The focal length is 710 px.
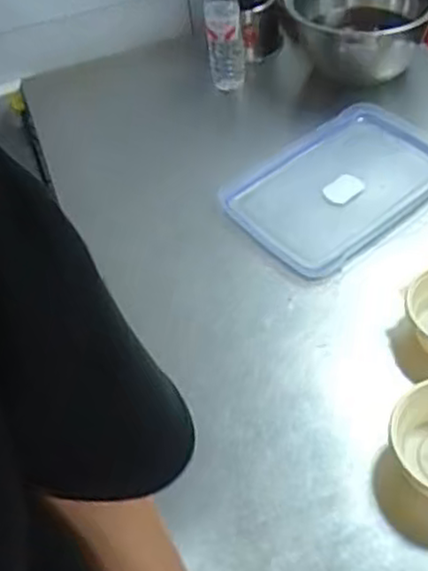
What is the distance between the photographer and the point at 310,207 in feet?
3.773

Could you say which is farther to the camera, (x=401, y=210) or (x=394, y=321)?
(x=401, y=210)

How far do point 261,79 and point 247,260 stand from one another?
0.561 m

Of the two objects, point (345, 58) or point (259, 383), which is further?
point (345, 58)

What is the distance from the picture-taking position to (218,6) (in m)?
1.250

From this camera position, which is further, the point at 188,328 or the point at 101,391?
the point at 188,328

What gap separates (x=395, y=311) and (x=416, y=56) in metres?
0.588

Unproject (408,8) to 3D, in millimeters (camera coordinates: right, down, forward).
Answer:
(381, -543, 1333)

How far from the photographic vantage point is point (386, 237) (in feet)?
3.406

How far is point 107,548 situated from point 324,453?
1.436ft

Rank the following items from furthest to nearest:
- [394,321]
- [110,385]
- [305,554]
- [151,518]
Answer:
[394,321]
[305,554]
[151,518]
[110,385]

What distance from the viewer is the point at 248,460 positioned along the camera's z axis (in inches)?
33.30

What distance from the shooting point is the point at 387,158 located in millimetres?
1162

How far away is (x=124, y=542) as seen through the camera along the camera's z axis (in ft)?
1.483

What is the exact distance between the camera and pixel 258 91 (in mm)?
1423

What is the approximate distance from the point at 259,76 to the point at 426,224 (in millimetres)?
553

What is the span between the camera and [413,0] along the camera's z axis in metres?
1.303

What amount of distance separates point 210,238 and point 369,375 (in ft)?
1.090

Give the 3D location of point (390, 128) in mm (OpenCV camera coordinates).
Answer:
(307, -273, 1199)

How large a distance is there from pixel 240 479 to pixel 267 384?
0.131 metres

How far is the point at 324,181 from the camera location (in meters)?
1.158

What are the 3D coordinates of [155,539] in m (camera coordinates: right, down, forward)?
(-0.037, 0.162, 0.466)

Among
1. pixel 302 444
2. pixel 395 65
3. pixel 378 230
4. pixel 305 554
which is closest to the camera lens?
pixel 305 554
